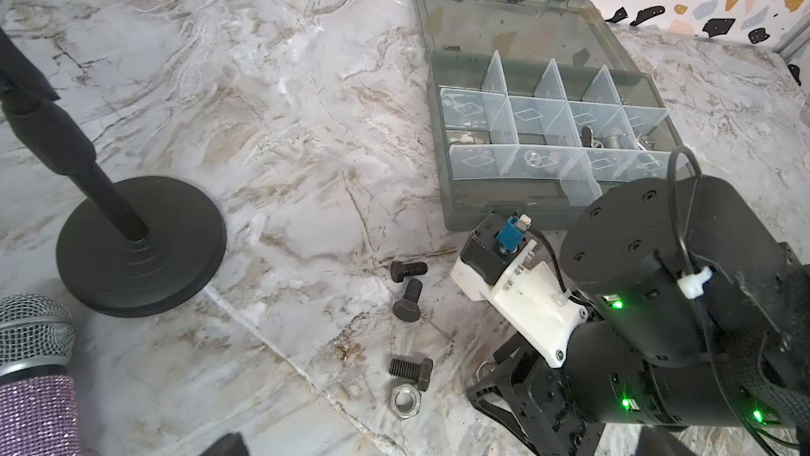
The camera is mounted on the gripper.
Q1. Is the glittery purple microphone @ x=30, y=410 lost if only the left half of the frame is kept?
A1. no

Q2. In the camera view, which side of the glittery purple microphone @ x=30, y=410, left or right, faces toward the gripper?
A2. right

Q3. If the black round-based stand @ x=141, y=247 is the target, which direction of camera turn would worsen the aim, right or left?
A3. right

